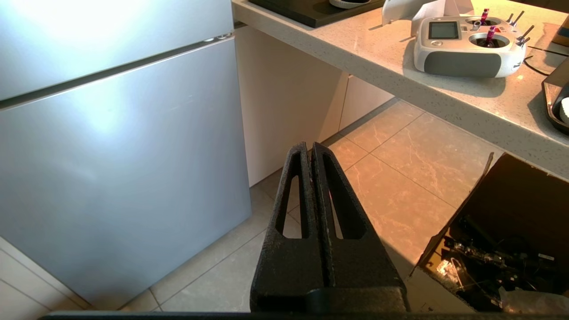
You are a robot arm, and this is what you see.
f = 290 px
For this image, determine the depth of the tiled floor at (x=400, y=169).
about 139.3 cm
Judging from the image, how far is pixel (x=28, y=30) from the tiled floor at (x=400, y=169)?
about 137.7 cm
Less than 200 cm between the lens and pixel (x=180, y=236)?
yes
